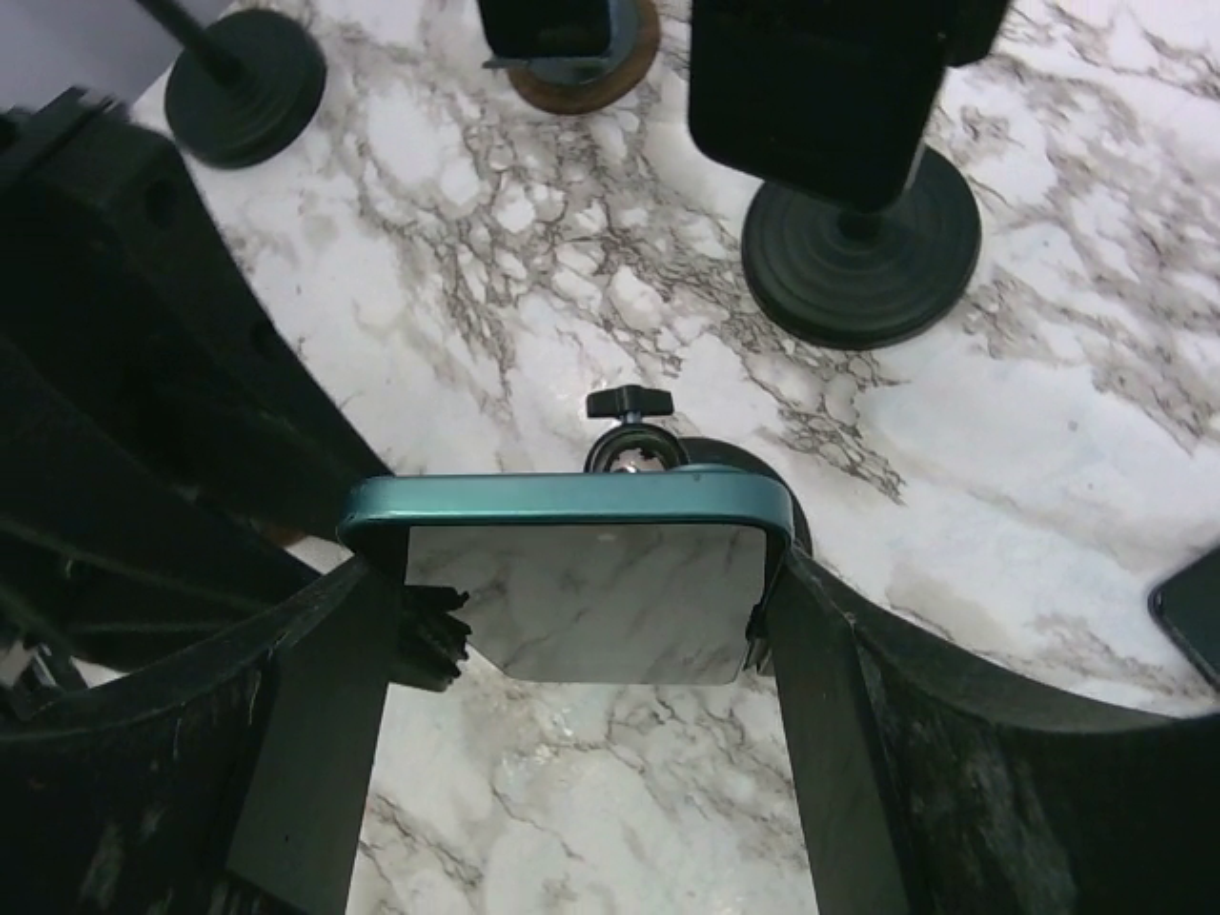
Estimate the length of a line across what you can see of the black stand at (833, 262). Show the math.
Actual span ≈ 10.8 cm
Endpoints: (748, 281), (979, 231)
Span in the image = √((979 − 748)² + (281 − 231)²) = 236 px
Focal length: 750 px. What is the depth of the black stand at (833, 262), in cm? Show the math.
Distance = focal length × actual span / span in the image = 750 × 10.8 / 236 = 34.3 cm
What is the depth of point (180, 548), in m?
0.131
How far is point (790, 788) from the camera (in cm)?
32.3
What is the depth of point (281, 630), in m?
0.100
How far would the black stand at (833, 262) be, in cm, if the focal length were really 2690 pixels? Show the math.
Distance = focal length × actual span / span in the image = 2690 × 10.8 / 236 = 123.1 cm
